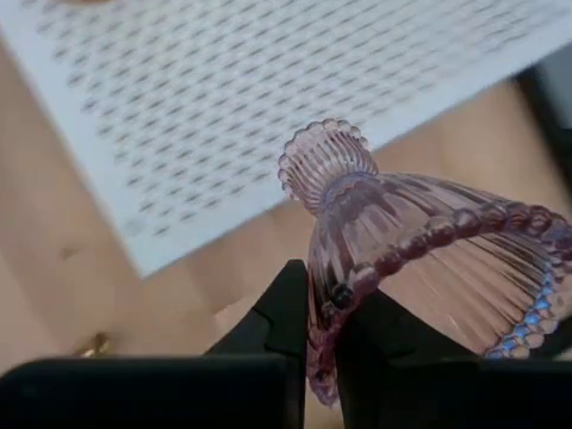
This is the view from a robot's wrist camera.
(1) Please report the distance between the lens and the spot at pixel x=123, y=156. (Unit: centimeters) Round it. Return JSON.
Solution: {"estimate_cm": 21}
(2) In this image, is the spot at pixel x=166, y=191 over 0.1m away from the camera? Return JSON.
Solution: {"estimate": true}
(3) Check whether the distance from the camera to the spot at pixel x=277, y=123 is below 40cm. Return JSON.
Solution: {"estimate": true}
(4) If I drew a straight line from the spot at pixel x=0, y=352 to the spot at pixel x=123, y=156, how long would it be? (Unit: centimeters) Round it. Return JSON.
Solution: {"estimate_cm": 28}
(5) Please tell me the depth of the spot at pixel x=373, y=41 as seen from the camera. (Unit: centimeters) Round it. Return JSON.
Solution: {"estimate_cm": 23}
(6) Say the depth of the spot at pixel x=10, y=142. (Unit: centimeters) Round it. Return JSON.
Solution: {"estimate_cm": 35}
